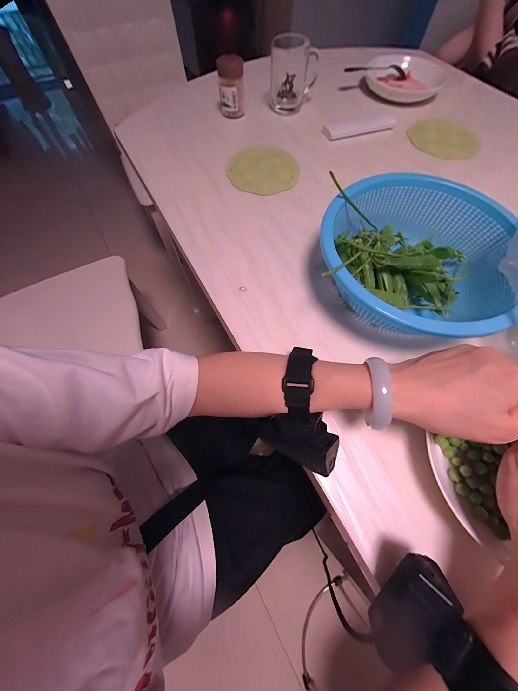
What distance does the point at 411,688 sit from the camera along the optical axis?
0.162 m

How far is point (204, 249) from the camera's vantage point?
1.185ft

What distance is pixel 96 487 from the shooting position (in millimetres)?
220

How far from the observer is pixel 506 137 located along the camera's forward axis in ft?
2.399

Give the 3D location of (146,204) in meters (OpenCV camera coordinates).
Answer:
(-0.437, -0.549, 0.935)

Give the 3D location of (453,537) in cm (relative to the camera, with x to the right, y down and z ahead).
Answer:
(17.3, 17.1, 21.5)

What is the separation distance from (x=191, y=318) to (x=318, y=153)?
103.0 centimetres

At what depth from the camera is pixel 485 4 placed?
573 millimetres

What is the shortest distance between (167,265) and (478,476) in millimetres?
1385

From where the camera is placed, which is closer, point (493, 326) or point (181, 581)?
point (493, 326)

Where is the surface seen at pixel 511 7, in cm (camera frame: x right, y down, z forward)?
(61.0, -81.5, 58.1)

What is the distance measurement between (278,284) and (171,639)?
51.4 centimetres

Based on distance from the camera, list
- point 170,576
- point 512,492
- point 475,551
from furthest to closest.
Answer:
point 170,576 → point 475,551 → point 512,492

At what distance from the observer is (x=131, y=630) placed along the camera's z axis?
7.25 inches

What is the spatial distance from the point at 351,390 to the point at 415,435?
114 mm

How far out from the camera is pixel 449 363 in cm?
18.9

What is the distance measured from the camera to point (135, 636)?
0.610ft

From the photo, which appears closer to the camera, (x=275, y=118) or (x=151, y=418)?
(x=151, y=418)

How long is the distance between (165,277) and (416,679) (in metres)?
1.426

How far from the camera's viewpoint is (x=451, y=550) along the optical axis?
210 mm

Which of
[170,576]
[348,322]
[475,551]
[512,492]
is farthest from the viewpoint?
[170,576]

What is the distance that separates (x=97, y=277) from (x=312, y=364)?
878mm

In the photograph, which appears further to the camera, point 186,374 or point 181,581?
point 181,581
